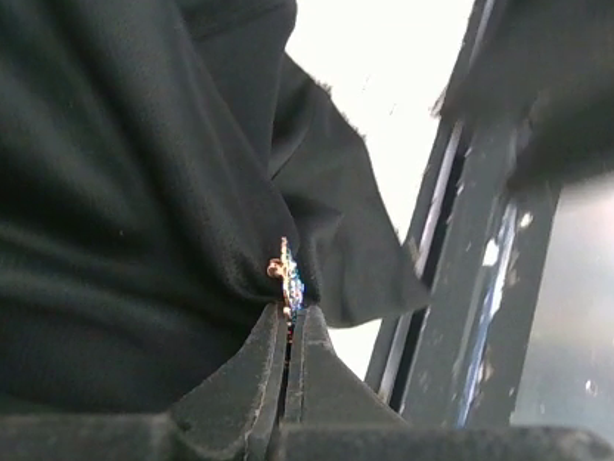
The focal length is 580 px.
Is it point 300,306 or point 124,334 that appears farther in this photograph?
point 124,334

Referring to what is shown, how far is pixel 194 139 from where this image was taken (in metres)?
0.17

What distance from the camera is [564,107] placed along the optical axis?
10.5 centimetres

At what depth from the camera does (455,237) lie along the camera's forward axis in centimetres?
35.5

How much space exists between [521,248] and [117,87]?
32.2cm

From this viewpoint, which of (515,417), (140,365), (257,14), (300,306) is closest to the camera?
(300,306)

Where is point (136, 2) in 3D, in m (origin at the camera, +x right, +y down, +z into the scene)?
(-0.047, -0.064, 0.163)

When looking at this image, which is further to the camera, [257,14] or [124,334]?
[257,14]

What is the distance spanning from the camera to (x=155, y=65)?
0.537 ft

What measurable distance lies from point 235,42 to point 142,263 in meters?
0.10

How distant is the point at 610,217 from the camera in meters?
0.53

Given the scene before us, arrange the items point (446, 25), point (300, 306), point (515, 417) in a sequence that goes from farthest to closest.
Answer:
point (515, 417)
point (446, 25)
point (300, 306)

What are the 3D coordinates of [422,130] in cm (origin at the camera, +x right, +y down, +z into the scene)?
(6.6, -5.7, 33.0)

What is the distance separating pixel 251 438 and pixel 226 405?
0.047ft

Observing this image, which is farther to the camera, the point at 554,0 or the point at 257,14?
the point at 257,14

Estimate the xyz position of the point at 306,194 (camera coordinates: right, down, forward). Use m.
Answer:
(0.000, -0.016, 0.254)

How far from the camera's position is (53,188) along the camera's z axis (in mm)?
164

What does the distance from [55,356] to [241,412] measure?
0.374ft

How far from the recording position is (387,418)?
7.9 centimetres

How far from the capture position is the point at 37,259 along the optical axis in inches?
6.72

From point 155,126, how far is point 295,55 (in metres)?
0.12

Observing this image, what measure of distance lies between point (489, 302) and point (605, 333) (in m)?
0.22

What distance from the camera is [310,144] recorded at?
257 mm
